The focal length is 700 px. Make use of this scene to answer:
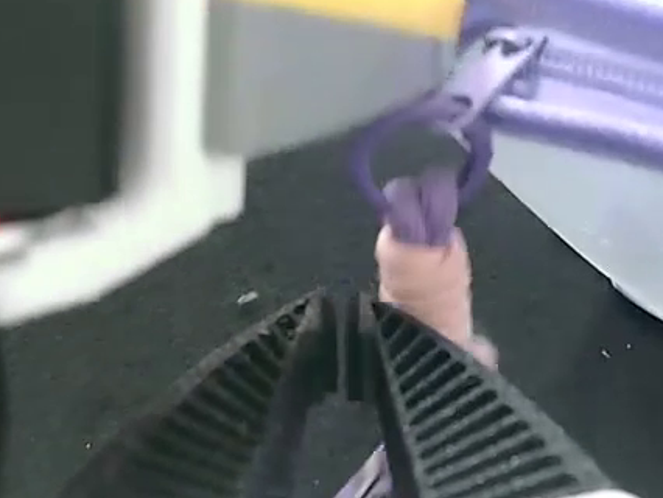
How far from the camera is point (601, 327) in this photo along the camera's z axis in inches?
10.49

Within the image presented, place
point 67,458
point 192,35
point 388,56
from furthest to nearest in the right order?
point 67,458 > point 388,56 > point 192,35

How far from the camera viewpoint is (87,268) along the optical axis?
0.08 meters

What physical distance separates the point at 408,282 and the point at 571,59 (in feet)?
0.17

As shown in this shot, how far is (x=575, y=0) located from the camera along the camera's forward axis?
12.4cm

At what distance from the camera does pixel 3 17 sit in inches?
2.43

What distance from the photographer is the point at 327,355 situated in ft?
0.43

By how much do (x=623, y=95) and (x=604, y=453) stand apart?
0.471 feet

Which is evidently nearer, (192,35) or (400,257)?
(192,35)

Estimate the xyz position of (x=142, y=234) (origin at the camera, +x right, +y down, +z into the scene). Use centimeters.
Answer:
(-2.0, -0.2, 7.8)

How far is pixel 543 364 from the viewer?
0.25 meters

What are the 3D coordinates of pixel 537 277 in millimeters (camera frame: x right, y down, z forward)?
(85, 12, 285)

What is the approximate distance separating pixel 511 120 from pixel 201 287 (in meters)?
0.18

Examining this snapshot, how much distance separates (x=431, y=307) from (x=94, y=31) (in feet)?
0.26

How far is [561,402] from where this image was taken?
0.24m

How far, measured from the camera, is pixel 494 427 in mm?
95

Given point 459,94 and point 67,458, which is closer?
point 459,94

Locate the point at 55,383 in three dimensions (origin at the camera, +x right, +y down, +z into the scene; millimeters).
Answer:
(-91, 44, 247)

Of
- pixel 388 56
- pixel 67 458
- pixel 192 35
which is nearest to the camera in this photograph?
pixel 192 35

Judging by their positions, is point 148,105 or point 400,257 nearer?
point 148,105

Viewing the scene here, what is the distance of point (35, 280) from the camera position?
7.4 centimetres

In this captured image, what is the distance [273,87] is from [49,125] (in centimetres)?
2.4

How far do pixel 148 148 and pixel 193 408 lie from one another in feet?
0.14
